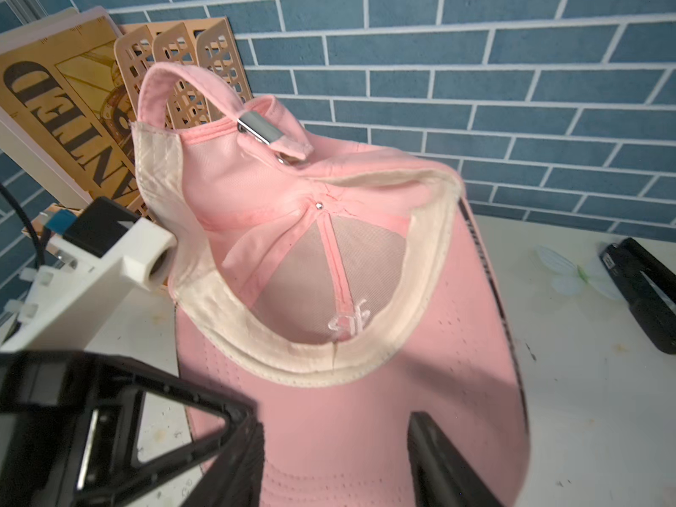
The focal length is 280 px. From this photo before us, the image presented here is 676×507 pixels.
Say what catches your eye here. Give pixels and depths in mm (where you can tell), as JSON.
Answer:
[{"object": "black stapler", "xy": [656, 303], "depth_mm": 370}, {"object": "pink brim", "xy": [358, 456]}, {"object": "cream sweatband", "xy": [314, 373]}]

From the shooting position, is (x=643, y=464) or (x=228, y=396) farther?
(x=643, y=464)

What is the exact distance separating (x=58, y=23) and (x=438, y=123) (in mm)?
575

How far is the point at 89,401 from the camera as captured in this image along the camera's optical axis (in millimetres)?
123

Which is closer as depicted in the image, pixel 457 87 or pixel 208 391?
pixel 208 391

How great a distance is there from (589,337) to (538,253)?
0.133 m

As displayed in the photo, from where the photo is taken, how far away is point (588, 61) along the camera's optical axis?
1.151ft

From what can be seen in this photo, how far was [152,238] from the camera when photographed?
16.1 centimetres

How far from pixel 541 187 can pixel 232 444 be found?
552 millimetres

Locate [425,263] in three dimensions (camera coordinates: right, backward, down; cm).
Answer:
(4.7, -15.5, 0.5)

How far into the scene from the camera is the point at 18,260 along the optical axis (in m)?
0.538

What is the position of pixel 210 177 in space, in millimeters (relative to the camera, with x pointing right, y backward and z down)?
(-92, -202, -50)

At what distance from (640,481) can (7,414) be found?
493mm

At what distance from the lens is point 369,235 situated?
0.664 feet

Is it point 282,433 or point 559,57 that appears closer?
point 282,433

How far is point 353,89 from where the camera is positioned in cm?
47.0

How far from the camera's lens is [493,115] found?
0.424 m

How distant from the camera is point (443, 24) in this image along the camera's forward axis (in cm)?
37.0
